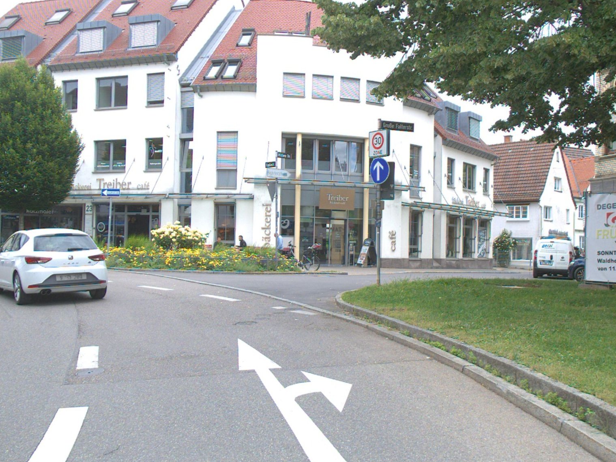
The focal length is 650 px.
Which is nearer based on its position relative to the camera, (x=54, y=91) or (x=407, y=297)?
(x=407, y=297)

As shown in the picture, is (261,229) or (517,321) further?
(261,229)

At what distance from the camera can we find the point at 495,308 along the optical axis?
10182 mm

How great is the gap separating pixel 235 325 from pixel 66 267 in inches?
166

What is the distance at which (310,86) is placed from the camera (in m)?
32.3

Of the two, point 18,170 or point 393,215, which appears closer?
point 18,170

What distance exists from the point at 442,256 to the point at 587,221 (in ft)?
79.6

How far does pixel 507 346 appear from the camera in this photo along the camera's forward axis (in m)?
7.13

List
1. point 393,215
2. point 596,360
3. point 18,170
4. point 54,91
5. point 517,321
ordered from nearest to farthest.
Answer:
point 596,360
point 517,321
point 18,170
point 54,91
point 393,215

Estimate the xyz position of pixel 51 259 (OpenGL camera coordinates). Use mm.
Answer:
(-4888, -522, -12491)

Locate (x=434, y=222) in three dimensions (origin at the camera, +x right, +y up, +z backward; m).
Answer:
(7.32, 0.44, -37.88)

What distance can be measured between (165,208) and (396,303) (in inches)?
939

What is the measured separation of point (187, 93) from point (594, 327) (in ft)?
93.0

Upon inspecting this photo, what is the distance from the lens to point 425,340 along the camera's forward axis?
848cm

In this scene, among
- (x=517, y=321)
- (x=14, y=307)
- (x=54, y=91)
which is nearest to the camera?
(x=517, y=321)

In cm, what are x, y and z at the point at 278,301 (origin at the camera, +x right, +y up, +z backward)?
(-62, -141, -1372)

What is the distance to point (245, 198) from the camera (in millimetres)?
31061

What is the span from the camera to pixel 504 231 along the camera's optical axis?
50.1m

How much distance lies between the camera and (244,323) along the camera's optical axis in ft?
35.3

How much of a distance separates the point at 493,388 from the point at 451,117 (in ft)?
116

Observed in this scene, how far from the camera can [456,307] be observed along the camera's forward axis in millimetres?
10377

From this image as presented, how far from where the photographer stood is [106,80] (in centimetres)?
3526

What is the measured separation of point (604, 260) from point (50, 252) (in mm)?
11050
